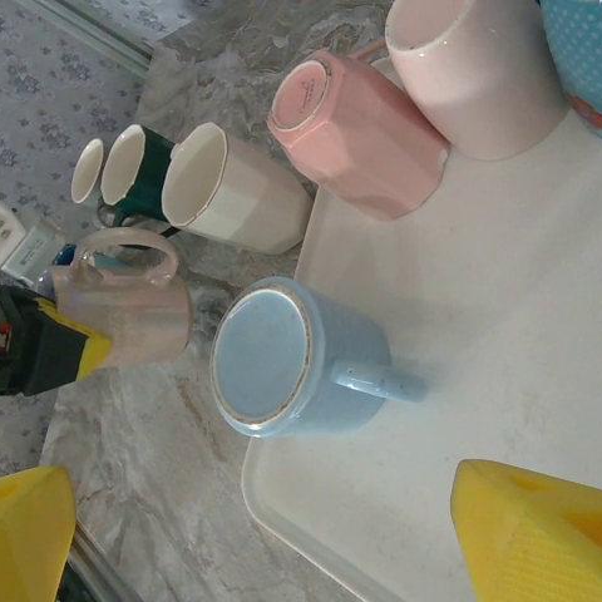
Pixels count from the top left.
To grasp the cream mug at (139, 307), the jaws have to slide left.
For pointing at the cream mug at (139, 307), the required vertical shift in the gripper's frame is down.
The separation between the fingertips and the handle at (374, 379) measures 18.4 cm.
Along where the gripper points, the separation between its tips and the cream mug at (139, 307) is 29.4 cm.
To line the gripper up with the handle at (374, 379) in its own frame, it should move 6.3 cm to the right and 8.0 cm down.
